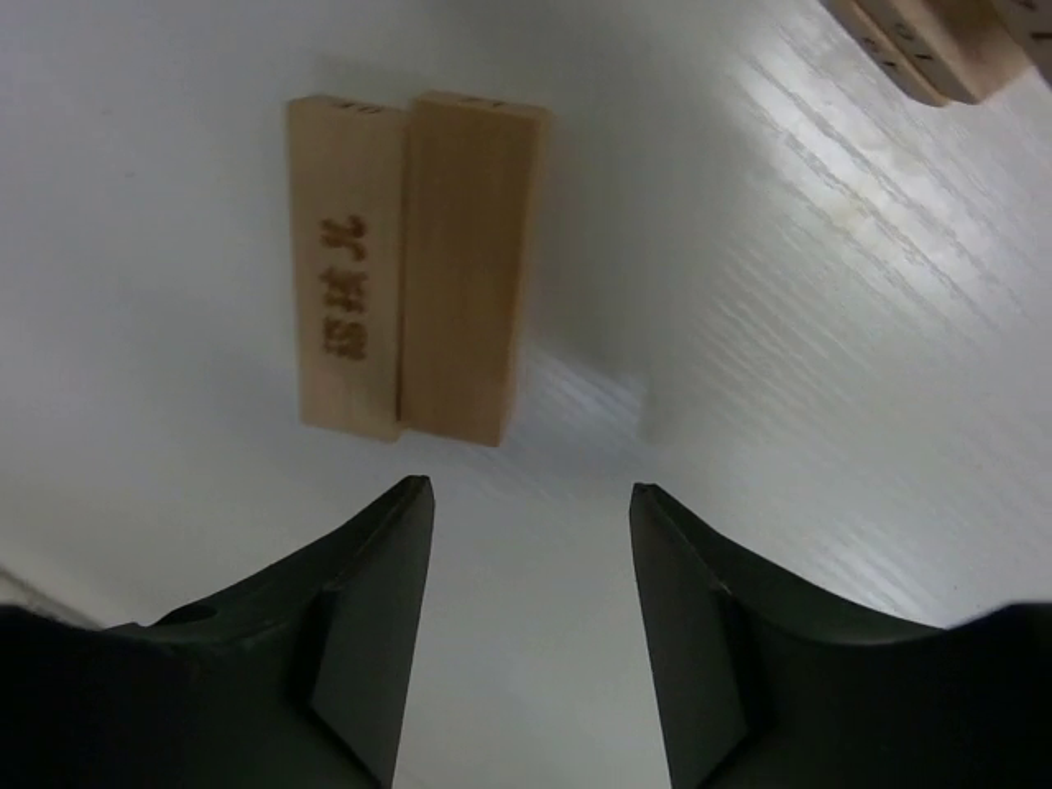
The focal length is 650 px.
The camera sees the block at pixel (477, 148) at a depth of 12.0cm.
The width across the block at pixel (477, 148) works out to 2.4cm.
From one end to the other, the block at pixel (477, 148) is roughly 7.3cm.
